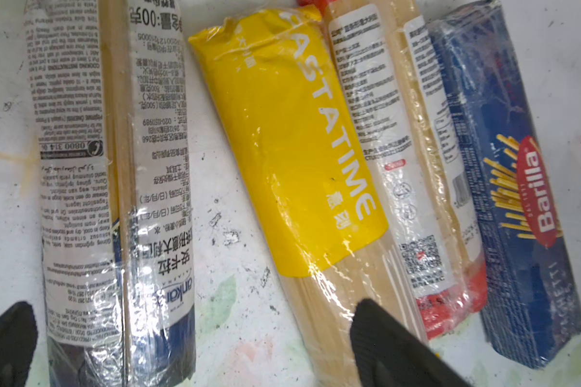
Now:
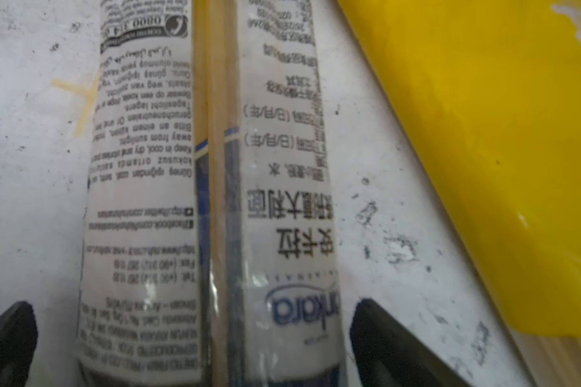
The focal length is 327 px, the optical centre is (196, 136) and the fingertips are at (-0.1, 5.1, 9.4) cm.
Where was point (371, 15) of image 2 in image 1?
[224, 106]
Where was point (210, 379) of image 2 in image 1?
[124, 337]
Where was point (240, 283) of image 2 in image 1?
[139, 293]
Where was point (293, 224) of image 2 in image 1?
[166, 257]
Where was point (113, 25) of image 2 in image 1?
[49, 142]
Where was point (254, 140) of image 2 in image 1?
[146, 216]
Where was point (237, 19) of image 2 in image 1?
[135, 140]
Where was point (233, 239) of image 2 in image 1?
[135, 272]
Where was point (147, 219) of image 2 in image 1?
[86, 270]
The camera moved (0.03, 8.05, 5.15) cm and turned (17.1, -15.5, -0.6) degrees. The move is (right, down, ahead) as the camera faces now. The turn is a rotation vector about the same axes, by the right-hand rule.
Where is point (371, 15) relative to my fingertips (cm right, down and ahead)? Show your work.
In image 1: (224, 106)
Lens distortion: small
Without the rotation = (224, 106) rotated by (-17.1, 15.5, 0.6) degrees = (319, 207)
Disparity in y = 207 − 15 = 192 px
Pixels from centre = 207 − 136 = 71 px
Depth = (focal length × move down − pixels from centre × move ahead) ÷ disparity = (327 × 8.05 − 71 × 5.15) ÷ 192 = (2632.35 − 365.65) ÷ 192 = 2266.7 ÷ 192 = 11.8 cm
Right of the camera ≈ 6.4 cm
Down from the camera ≈ -4.1 cm
From the fingertips = (right, down, depth) − fingertips = (6.4, -4.1, 11.8) − (-0.1, 5.1, 9.4) = (6.5, -9.2, 2.4) cm
Would closing now pinch that exact spot? no
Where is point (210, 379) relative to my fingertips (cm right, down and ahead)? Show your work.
In image 1: (124, 337)
Lens distortion: small, but non-square pixels can throw off triangulation
Estimated depth ≈ 7.6 cm
Right of the camera ≈ 0.3 cm
Down from the camera ≈ 5.3 cm
From the fingertips = (right, down, depth) − fingertips = (0.3, 5.3, 7.6) − (-0.1, 5.1, 9.4) = (0.4, 0.2, -1.8) cm
Would closing now pinch that exact spot? yes
